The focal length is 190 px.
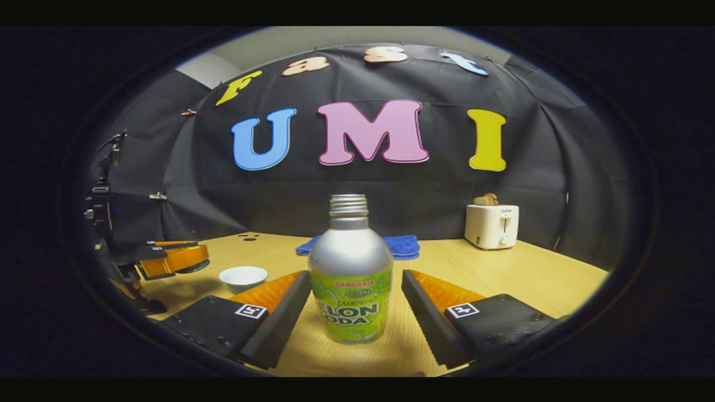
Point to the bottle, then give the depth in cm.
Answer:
(350, 276), 11.2 cm

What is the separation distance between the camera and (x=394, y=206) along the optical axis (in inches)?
24.24

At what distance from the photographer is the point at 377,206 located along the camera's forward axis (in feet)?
2.047

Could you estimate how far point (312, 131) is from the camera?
23.66 inches

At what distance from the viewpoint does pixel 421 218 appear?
0.609 m

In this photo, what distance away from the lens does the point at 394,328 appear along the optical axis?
0.176 metres

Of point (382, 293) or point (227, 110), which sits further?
point (227, 110)

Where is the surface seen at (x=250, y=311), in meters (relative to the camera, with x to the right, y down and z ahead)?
(-0.058, 0.066, 0.068)

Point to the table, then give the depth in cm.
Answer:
[504, 270], 27.7 cm

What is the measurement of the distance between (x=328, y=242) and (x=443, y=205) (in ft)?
1.849

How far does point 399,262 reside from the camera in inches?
16.73

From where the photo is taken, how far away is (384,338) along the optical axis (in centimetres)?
15.6

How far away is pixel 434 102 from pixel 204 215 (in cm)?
102.4

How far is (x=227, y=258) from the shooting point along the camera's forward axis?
413 millimetres

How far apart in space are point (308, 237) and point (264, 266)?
0.965 ft

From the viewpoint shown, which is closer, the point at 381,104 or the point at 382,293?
the point at 382,293

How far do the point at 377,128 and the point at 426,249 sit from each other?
0.473 meters

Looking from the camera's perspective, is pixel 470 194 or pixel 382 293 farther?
pixel 470 194

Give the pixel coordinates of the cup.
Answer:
(243, 277)

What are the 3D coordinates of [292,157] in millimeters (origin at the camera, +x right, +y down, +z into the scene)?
(-239, -181, 624)
